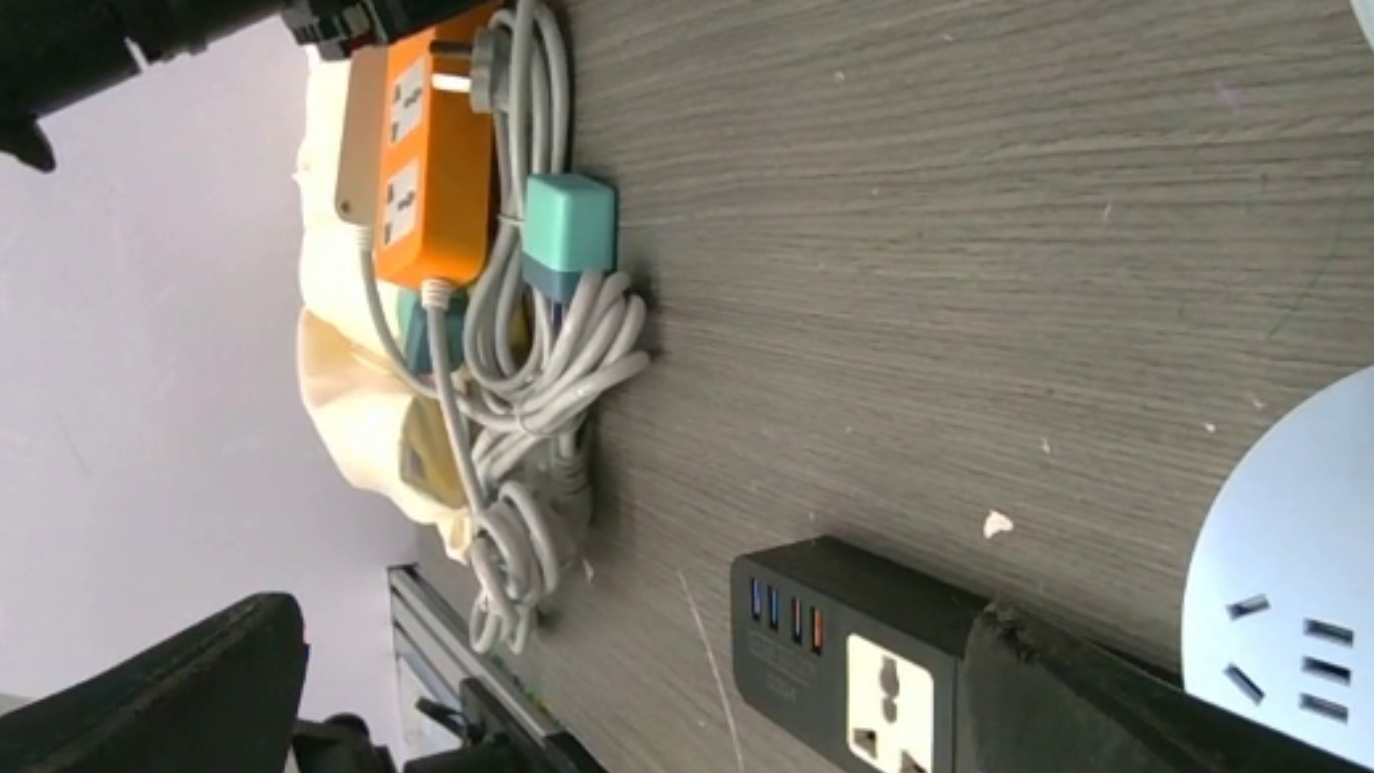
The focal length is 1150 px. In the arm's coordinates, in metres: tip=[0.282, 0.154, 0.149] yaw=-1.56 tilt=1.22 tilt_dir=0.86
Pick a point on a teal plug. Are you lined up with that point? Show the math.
Teal plug: at (565, 201)
Going straight down, the gripper lands at: (1198, 527)
Gap right in the picture ≈ -0.297 m
Gap up in the picture ≈ 0.064 m
Picture right, in the arm's axes = (cos(yaw), sin(yaw)) = (cos(-1.56), sin(-1.56)) = (0.011, -1.000)
Picture up, in the arm's axes = (-sin(yaw), cos(yaw)) = (1.000, 0.011)
Move = gap right × picture right + gap up × picture up = -0.297 × (0.011, -1.000) + 0.064 × (1.000, 0.011) = (0.061, 0.298) m
Target = tip + move = (0.282, 0.154) + (0.061, 0.298) = (0.343, 0.452) m
Distance to move = √(0.061² + 0.298²) = 0.304 m
Lined up (within 0.02 m)? 0.304 ≥ 0.02, so no
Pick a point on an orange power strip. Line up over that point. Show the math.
Orange power strip: at (433, 183)
Going straight down, the gripper lands at: (1198, 527)
Gap right in the picture ≈ -0.365 m
Gap up in the picture ≈ 0.074 m
Picture right, in the arm's axes = (cos(yaw), sin(yaw)) = (cos(-1.56), sin(-1.56)) = (0.011, -1.000)
Picture up, in the arm's axes = (-sin(yaw), cos(yaw)) = (1.000, 0.011)
Move = gap right × picture right + gap up × picture up = -0.365 × (0.011, -1.000) + 0.074 × (1.000, 0.011) = (0.070, 0.366) m
Target = tip + move = (0.282, 0.154) + (0.070, 0.366) = (0.352, 0.520) m
Distance to move = √(0.070² + 0.366²) = 0.373 m
Lined up already (within 0.02 m)? 0.373 ≥ 0.02, so no
